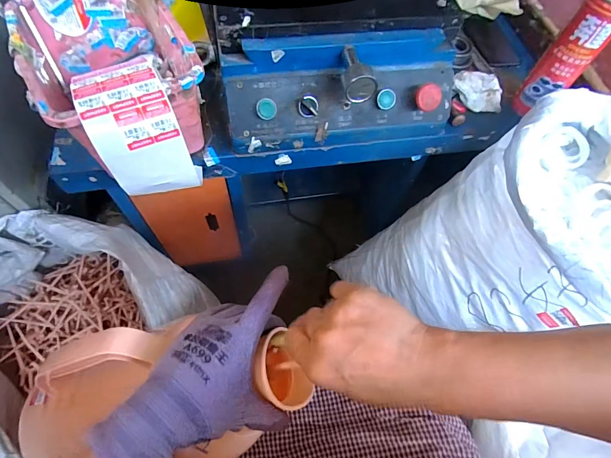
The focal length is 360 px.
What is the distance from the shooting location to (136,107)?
369 millimetres

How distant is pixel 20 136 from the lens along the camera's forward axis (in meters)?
0.587

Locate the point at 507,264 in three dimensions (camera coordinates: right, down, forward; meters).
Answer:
(0.282, 0.050, 0.495)

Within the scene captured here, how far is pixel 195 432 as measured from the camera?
0.818ft

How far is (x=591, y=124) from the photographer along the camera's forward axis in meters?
0.536

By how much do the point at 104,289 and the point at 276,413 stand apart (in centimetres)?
54.9

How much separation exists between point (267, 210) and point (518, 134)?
2.054ft

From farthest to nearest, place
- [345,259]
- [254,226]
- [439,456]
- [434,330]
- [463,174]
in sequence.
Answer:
[254,226] > [345,259] > [463,174] > [439,456] > [434,330]

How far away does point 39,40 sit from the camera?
42.1 cm

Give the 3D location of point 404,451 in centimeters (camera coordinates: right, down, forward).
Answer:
(12.0, 27.0, 43.1)

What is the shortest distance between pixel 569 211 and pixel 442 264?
0.192 m

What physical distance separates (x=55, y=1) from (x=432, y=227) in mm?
604

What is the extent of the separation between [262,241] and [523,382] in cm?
84.2

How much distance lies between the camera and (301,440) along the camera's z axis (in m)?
0.458

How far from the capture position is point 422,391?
0.230 metres

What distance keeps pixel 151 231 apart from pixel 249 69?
1.216 feet

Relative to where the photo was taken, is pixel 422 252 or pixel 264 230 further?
pixel 264 230

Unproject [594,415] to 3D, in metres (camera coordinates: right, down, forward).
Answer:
(0.163, 0.105, 0.201)

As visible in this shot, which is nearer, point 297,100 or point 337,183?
point 297,100

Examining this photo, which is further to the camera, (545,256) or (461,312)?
(461,312)

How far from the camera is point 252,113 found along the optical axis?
0.472 metres

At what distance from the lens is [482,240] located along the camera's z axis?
51.7 centimetres

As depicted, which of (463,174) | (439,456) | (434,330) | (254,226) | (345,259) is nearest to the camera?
(434,330)
